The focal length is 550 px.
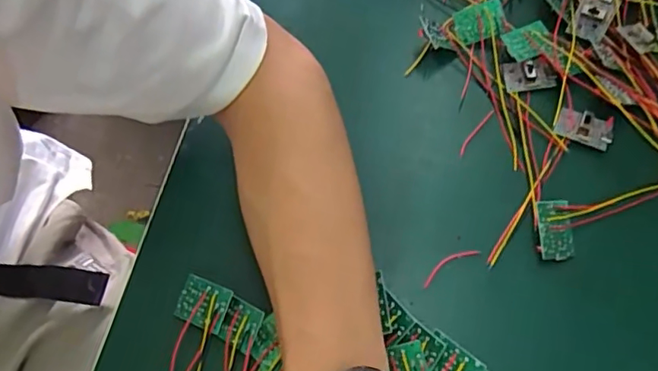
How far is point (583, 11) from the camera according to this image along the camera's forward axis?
0.411 m

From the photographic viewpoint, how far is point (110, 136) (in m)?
1.189

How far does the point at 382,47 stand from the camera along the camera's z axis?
1.418 feet

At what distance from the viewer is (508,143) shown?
382 mm

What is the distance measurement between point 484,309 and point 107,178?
40.68 inches

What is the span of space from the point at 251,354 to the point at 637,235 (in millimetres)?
251

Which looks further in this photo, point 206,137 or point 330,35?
point 330,35

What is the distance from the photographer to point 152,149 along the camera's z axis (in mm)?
1191

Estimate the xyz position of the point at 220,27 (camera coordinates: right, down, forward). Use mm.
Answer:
(-60, -87, 304)

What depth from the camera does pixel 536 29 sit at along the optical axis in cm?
40.5

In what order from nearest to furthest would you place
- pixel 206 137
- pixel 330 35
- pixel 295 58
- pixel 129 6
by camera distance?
pixel 129 6 < pixel 295 58 < pixel 206 137 < pixel 330 35

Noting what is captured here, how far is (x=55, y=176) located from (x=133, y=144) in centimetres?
72.1

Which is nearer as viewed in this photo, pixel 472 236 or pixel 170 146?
pixel 472 236

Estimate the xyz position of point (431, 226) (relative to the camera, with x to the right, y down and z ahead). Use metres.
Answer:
(0.067, 0.027, 0.360)

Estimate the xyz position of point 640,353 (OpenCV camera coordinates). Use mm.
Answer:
(192, 104, 340)

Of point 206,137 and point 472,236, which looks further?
point 206,137

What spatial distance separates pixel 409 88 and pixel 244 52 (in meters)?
0.149

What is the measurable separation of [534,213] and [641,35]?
0.169m

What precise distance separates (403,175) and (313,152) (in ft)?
0.325

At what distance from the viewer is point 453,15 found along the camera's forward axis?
427mm

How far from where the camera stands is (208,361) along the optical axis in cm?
32.7

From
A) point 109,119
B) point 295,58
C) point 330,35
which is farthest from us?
point 109,119

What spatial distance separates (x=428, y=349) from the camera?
0.306 m
